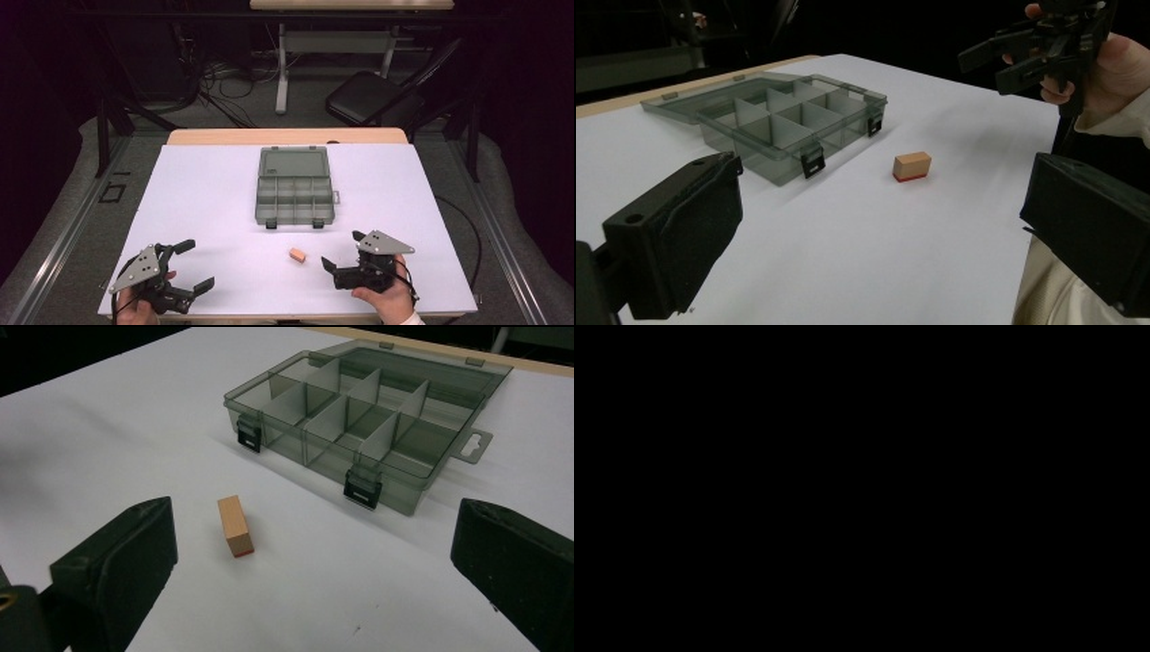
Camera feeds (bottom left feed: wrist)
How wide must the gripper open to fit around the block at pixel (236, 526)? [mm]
About 15 mm, judging by the image.

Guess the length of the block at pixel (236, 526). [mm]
My estimate is 40 mm.

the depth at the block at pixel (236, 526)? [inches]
Maybe 7.5 in.

